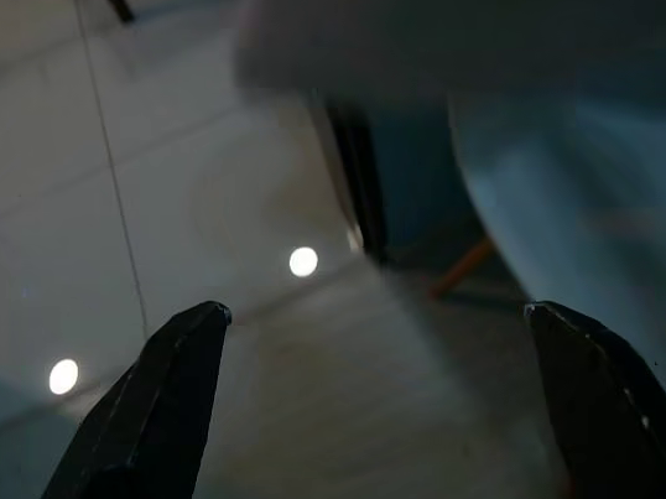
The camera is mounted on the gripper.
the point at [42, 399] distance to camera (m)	0.870
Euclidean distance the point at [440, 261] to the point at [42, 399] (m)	0.720
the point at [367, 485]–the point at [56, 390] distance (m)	0.551
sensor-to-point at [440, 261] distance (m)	0.859
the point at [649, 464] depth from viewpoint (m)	0.068
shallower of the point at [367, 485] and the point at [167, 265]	point at [367, 485]
